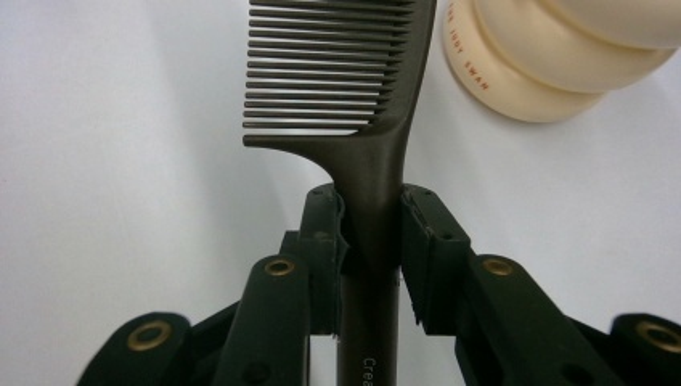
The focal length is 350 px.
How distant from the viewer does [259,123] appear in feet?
0.265

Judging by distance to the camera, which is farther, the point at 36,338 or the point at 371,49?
the point at 36,338

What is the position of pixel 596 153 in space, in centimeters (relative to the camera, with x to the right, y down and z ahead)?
(15.2, -2.3, 20.5)

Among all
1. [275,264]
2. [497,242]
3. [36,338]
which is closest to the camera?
[275,264]

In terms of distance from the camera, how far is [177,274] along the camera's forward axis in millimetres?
155

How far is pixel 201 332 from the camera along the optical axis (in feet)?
0.204

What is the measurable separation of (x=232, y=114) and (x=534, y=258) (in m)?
0.174

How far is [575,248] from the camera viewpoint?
0.188 m

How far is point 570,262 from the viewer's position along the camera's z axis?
186 mm

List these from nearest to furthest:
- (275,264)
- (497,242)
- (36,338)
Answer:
1. (275,264)
2. (36,338)
3. (497,242)

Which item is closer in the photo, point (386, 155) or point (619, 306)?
point (386, 155)

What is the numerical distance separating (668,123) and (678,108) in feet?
0.048

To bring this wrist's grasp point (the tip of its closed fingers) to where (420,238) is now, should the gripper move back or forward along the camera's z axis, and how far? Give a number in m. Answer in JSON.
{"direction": "back", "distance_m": 0.038}

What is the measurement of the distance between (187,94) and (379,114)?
133 mm

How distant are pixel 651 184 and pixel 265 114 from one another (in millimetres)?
238

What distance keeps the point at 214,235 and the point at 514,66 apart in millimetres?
163

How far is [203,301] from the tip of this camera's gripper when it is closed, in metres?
0.091

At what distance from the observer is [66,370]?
14.0 centimetres

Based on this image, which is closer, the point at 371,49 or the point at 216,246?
the point at 371,49

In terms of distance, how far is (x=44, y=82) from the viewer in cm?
16.6

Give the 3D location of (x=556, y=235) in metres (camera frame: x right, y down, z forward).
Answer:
(0.118, 0.023, 0.188)

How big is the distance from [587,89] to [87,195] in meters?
0.233

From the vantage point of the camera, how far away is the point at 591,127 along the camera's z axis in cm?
20.9

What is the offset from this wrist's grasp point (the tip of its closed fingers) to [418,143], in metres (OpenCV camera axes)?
(0.034, -0.033, 0.077)

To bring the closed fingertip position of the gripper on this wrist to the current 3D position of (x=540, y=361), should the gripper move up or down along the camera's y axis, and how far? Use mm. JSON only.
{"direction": "down", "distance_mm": 16}

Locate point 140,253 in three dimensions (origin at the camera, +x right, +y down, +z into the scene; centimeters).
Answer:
(-8.9, 2.7, 15.5)

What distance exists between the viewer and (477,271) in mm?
65
